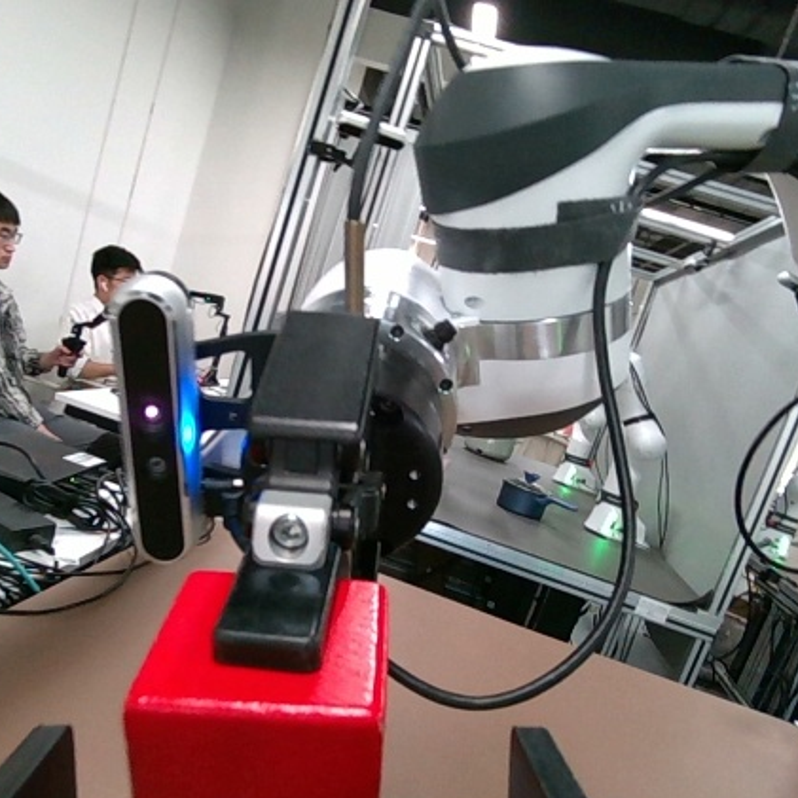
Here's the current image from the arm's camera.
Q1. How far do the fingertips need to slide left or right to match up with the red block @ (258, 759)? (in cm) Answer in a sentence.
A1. In the left-right direction, the red block @ (258, 759) is displaced from the claw by 1.0 cm to the left.

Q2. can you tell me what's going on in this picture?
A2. a robot arm with a camera on its wrist is gripping something over a brown table in a lab, with two people sitting off to the left and more robot arms in the background.

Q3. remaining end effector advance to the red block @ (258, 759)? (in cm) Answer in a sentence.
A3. To be level with the red block @ (258, 759), the gripper must still advance 1.1 cm.

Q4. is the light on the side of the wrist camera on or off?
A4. on, glowing blue

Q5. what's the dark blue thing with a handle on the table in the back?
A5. a small cooking pot

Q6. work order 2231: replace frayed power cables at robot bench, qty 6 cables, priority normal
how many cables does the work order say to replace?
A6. 6 cables

